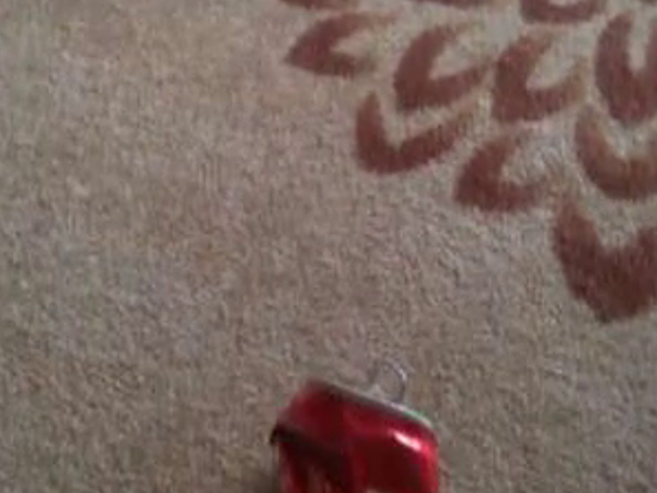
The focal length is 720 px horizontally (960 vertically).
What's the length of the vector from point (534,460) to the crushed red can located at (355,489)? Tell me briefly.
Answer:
I get 8.9 centimetres.
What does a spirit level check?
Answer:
A spirit level checks whether a surface is perfectly horizontal or vertical.
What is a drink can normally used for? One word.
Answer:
Drinking
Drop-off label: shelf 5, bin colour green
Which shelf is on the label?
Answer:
The label says shelf 5.
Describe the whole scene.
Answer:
A beige carpet fills the view, with a pattern of reddish-brown curved marks in the upper right. A shiny, dented red object with a small metal loop at its top lies near the bottom edge, partly cut off.
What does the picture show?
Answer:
It shows a crumpled, shiny red can lying on a patterned beige carpet.
